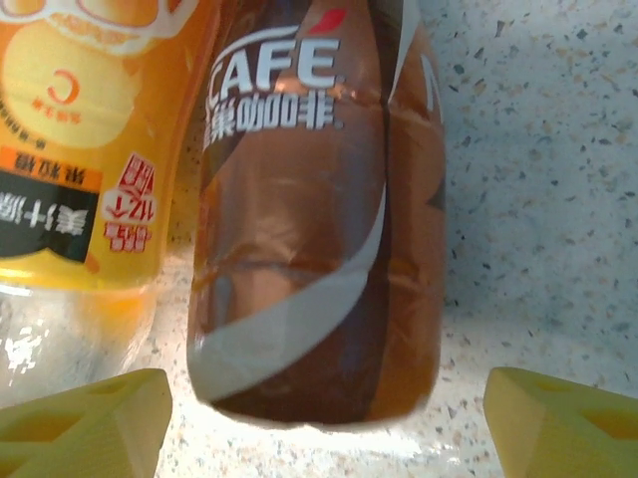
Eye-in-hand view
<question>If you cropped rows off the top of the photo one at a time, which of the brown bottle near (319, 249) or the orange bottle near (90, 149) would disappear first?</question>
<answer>The orange bottle</answer>
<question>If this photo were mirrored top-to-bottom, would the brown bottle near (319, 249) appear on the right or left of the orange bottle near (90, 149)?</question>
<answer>Right</answer>
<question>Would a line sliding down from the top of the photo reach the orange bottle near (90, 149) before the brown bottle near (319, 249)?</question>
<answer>Yes</answer>
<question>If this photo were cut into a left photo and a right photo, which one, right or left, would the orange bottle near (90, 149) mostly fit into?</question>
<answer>Left</answer>
